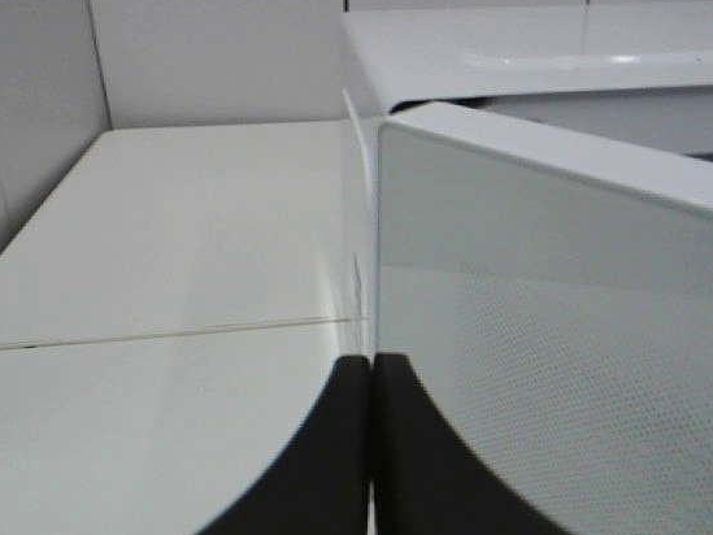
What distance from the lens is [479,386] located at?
0.755 ft

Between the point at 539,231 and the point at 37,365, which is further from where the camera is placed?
the point at 37,365

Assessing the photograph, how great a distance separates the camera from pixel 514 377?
0.215 meters

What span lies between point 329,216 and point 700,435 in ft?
1.857

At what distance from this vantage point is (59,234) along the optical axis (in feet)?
2.310

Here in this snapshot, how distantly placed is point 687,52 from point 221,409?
0.359 metres

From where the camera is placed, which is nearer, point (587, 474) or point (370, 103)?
point (587, 474)

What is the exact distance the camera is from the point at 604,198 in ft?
0.543

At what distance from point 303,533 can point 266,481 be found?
1.3cm

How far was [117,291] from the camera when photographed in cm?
60.1

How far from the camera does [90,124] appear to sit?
94.5 cm

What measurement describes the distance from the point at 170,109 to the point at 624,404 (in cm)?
92.3

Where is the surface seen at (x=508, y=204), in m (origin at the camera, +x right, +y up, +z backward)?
(0.045, 0.019, -0.188)

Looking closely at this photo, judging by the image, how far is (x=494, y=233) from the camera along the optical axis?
197mm

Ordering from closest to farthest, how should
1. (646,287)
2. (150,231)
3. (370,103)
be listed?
(646,287) → (370,103) → (150,231)

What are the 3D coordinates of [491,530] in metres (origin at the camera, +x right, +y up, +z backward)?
(0.014, -0.027, -0.067)

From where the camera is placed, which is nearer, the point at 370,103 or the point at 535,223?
the point at 535,223

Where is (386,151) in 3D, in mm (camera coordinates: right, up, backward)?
(10, 40, -217)

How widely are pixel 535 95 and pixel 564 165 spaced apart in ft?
0.240

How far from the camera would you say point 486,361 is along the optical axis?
0.223 metres

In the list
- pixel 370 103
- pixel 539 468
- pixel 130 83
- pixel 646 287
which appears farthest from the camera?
pixel 130 83

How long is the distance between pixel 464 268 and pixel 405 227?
2.6 centimetres

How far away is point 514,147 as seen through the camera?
0.602 ft
